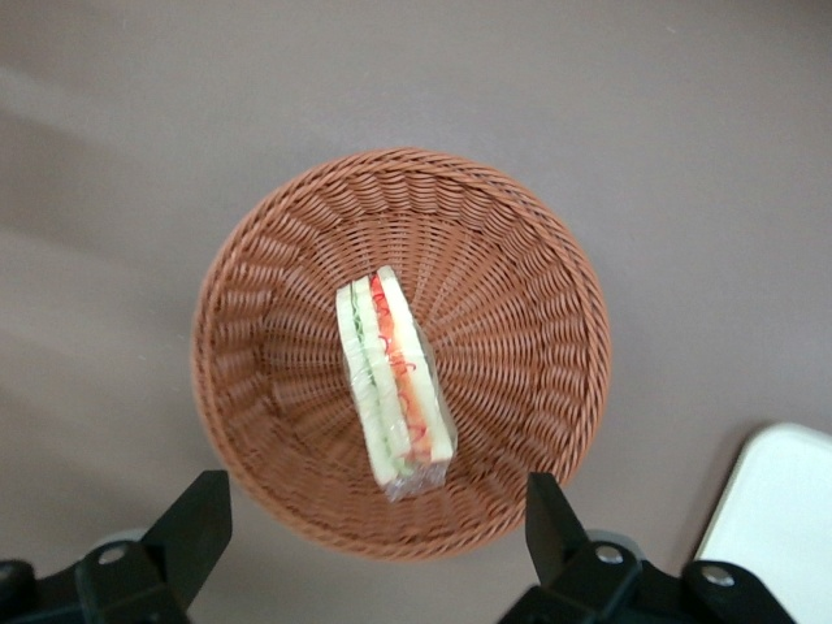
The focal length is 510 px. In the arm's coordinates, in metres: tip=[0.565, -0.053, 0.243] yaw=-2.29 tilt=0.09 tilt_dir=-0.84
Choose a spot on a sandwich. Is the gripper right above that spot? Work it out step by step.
Sandwich: at (391, 384)
Spot straight below the gripper: (395, 388)
Error right in the image ≈ -0.003 m
Error up in the image ≈ 0.002 m
Image right, in the arm's axes = (cos(yaw), sin(yaw)) = (cos(-2.29), sin(-2.29)) = (-0.659, -0.752)
Image up, in the arm's axes = (-sin(yaw), cos(yaw)) = (0.752, -0.659)
Move = error right · image right + error up · image up = -0.003 · (-0.659, -0.752) + 0.002 · (0.752, -0.659) = (0.003, 0.001) m
Target = tip + move = (0.565, -0.053) + (0.003, 0.001) = (0.568, -0.052) m
Distance to move = √(0.003² + 0.001²) = 0.003 m
Lined up (within 0.02 m)? 0.003 < 0.02, so yes
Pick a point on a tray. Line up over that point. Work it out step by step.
Tray: at (780, 520)
Spot straight below the gripper: (395, 388)
Error right in the image ≈ 0.319 m
Error up in the image ≈ -0.141 m
Image right, in the arm's axes = (cos(yaw), sin(yaw)) = (cos(-2.29), sin(-2.29)) = (-0.659, -0.752)
Image up, in the arm's axes = (-sin(yaw), cos(yaw)) = (0.752, -0.659)
Move = error right · image right + error up · image up = 0.319 · (-0.659, -0.752) + (-0.141) · (0.752, -0.659) = (-0.316, -0.147) m
Target = tip + move = (0.565, -0.053) + (-0.316, -0.147) = (0.249, -0.200) m
Distance to move = √((-0.316)² + (-0.147)²) = 0.349 m
Lined up to begin with (within 0.02 m)? 0.349 ≥ 0.02, so no
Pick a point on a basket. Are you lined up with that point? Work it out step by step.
Basket: at (520, 326)
Spot straight below the gripper: (395, 388)
Error right in the image ≈ 0.093 m
Error up in the image ≈ 0.027 m
Image right, in the arm's axes = (cos(yaw), sin(yaw)) = (cos(-2.29), sin(-2.29)) = (-0.659, -0.752)
Image up, in the arm's axes = (-sin(yaw), cos(yaw)) = (0.752, -0.659)
Move = error right · image right + error up · image up = 0.093 · (-0.659, -0.752) + 0.027 · (0.752, -0.659) = (-0.041, -0.088) m
Target = tip + move = (0.565, -0.053) + (-0.041, -0.088) = (0.524, -0.141) m
Distance to move = √((-0.041)² + (-0.088)²) = 0.097 m
Lined up (within 0.02 m)? 0.097 ≥ 0.02, so no
